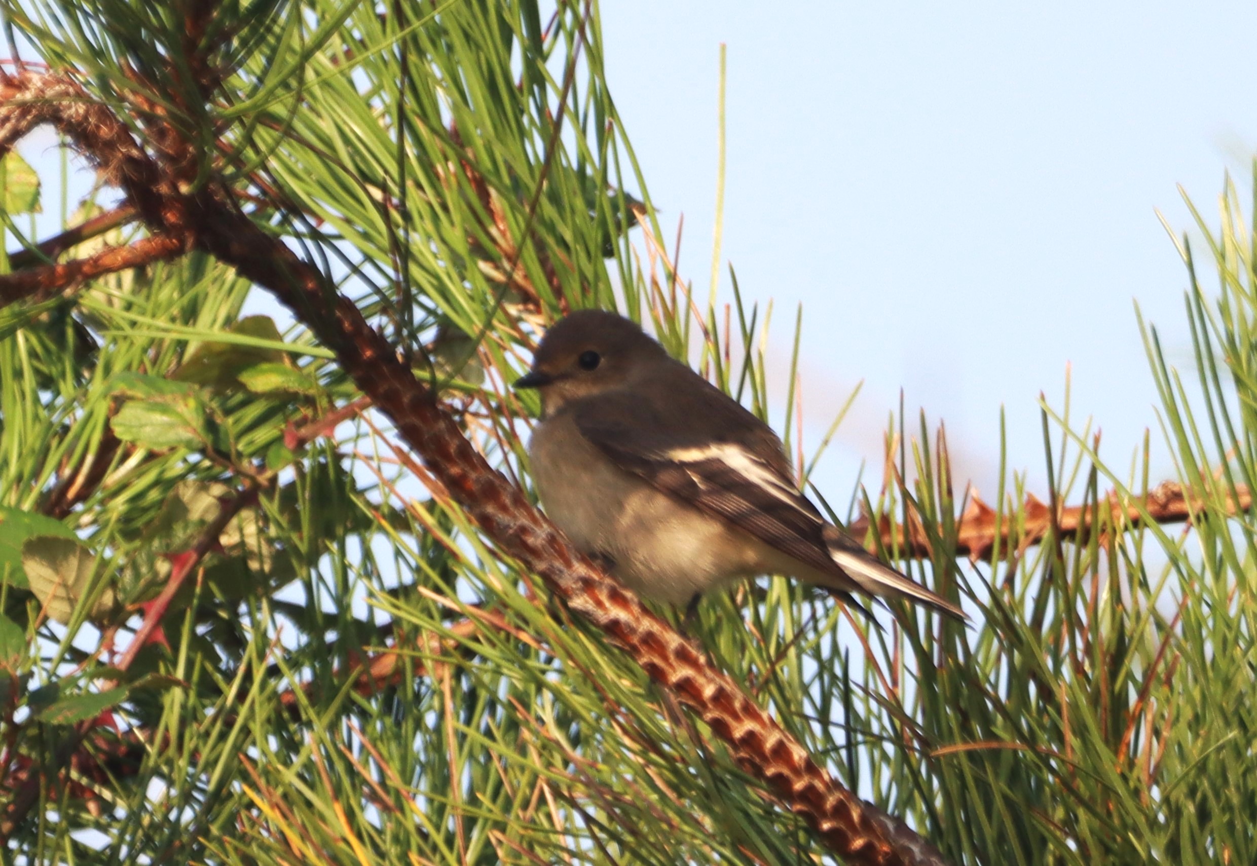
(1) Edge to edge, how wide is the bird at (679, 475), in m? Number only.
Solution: 0.052
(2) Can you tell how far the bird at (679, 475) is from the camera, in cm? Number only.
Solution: 52.1
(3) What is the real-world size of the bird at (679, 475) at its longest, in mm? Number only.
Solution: 123
